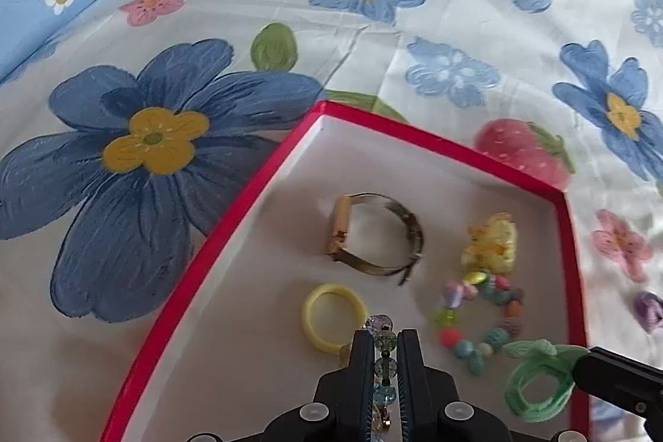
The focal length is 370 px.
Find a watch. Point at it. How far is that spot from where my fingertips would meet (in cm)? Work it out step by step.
Where the fingertips would meet: at (384, 344), depth ≈ 13.1 cm
Watch: at (337, 251), depth ≈ 20.1 cm
Forward = object depth - fingertip depth = 20.1 - 13.1 = 7.0 cm
Right of the fingertips ≈ -2.6 cm
Down from the fingertips ≈ -3.4 cm
Distance = √(forward² + right² + down²) = √(7.0² + (-2.6)² + (-3.4)²) = 8.2 cm
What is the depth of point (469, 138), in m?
0.338
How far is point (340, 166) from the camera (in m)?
0.258
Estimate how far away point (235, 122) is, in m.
0.248
